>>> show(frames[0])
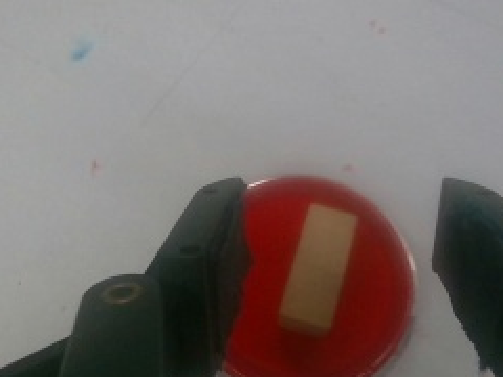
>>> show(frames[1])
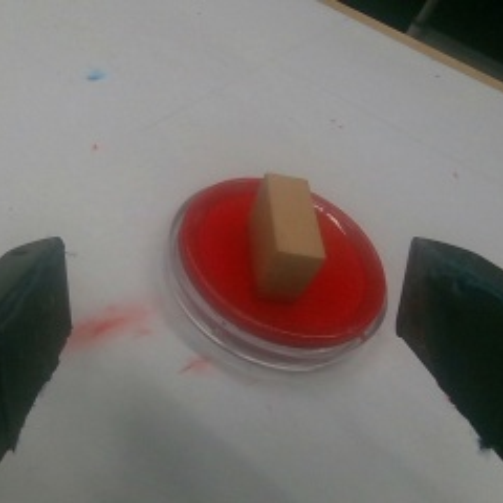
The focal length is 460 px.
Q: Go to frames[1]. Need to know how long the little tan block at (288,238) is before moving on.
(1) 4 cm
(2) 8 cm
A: (1) 4 cm
